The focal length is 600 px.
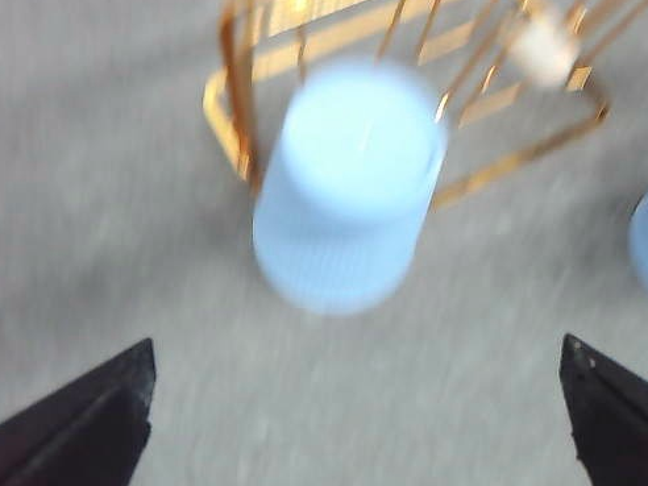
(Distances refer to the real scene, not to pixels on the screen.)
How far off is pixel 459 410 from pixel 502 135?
0.565 feet

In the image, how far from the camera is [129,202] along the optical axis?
34.9 cm

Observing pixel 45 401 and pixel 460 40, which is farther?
pixel 460 40

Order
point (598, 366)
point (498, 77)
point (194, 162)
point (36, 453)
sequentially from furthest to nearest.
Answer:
point (498, 77) → point (194, 162) → point (598, 366) → point (36, 453)

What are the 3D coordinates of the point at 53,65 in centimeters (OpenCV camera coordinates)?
(-16.1, -10.7, 36.5)

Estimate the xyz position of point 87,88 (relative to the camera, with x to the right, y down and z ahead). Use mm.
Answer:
(-140, -92, 363)

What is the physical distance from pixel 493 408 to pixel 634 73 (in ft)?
0.808

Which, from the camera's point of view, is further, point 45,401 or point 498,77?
point 498,77

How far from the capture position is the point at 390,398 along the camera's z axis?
33.5 cm

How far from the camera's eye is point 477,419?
33.5cm

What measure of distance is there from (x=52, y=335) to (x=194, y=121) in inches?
5.58

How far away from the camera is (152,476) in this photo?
1.043 feet

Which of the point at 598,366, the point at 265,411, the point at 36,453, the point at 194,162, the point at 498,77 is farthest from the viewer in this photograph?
the point at 498,77

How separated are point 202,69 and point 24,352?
0.188 metres

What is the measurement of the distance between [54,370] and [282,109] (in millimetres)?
192

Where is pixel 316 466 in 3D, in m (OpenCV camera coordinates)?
(-0.003, 0.118, 0.324)

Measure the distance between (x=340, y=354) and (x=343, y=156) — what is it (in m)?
0.165

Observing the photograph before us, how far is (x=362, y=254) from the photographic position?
0.793 feet

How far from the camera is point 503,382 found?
34.1 centimetres

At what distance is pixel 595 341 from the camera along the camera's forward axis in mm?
350

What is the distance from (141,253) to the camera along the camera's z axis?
1.126ft

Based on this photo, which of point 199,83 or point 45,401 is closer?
point 45,401

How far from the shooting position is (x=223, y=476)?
12.60 inches
